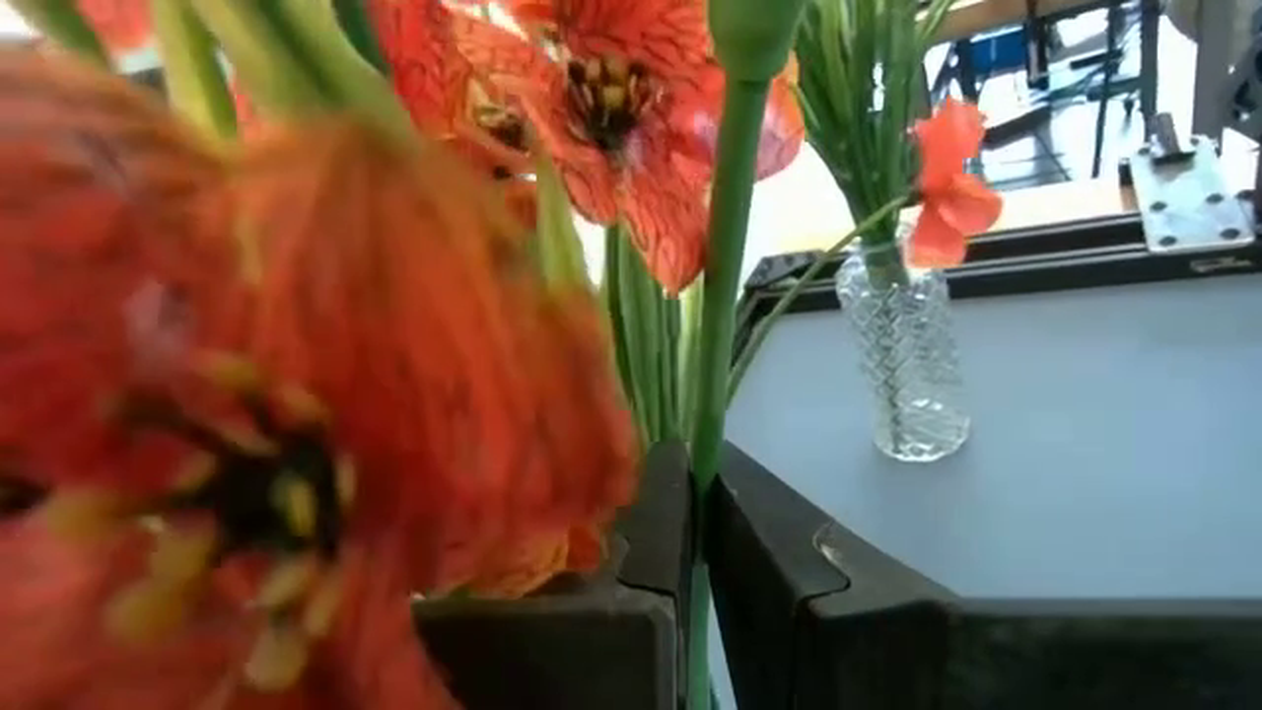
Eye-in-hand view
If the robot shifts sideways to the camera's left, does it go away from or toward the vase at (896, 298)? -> Away from
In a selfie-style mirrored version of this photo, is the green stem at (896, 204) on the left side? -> Yes
